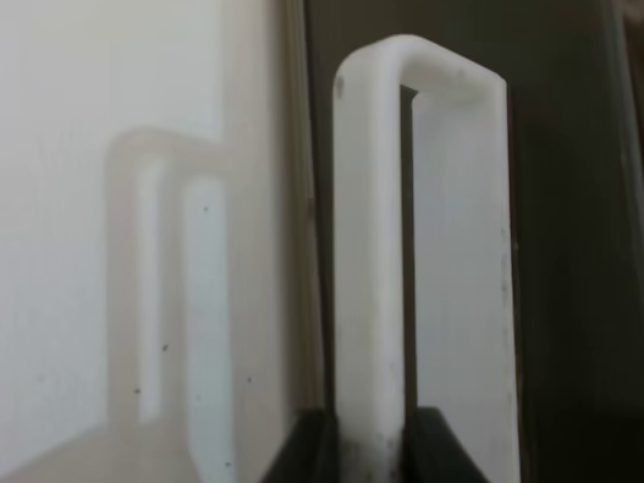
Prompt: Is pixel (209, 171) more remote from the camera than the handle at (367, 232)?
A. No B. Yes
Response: B. Yes

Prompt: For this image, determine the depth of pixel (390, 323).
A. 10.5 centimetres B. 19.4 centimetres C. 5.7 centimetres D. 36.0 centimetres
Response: A. 10.5 centimetres

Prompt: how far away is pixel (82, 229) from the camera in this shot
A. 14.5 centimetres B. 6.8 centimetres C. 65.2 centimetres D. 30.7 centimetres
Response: A. 14.5 centimetres

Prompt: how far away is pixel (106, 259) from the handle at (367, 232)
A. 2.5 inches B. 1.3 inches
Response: A. 2.5 inches

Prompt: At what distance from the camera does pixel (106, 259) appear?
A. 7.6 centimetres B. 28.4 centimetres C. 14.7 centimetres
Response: C. 14.7 centimetres

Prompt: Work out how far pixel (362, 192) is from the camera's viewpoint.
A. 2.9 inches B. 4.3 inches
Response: B. 4.3 inches

